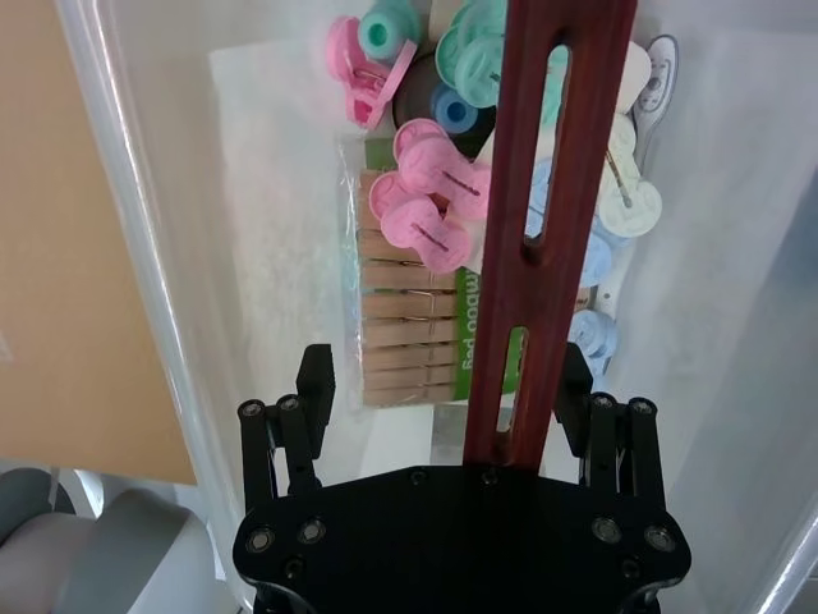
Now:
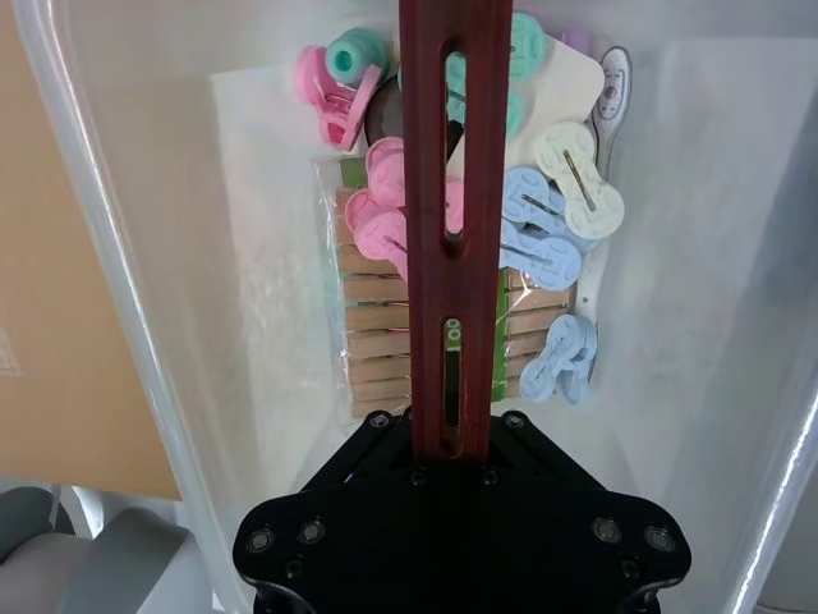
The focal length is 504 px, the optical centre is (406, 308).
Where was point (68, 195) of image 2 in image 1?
[75, 172]
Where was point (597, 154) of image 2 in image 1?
[636, 148]
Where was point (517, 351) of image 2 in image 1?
hidden
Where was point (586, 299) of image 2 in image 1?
[607, 296]
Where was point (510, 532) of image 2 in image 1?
on the gripper
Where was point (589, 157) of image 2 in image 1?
[630, 152]
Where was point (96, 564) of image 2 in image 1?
[97, 545]
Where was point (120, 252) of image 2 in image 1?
[153, 239]
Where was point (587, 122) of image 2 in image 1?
[628, 114]
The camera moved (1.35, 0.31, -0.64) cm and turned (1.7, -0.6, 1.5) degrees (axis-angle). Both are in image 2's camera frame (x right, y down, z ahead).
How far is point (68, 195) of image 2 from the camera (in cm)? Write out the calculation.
Same point in image 1: (75, 172)
Lens distortion: small
With the camera's turn undone = (75, 172) rotated by (-1.7, 0.6, -1.5) degrees = (82, 197)
Disparity in x = 82 - 68 = 14 px
Pixels from centre = 82 - 406 = -324 px
Depth = (focal length × move right - pixels from centre × move ahead) / disparity = (504 × 1.35 - (-324) × (-0.64)) / 14 = (680.4 - 207.36) / 14 = 473.04 / 14 = 33.8 cm
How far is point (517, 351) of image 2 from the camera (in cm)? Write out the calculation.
Same point in image 1: hidden, so can't triangulate
Depth by eye ≈ 28.0 cm
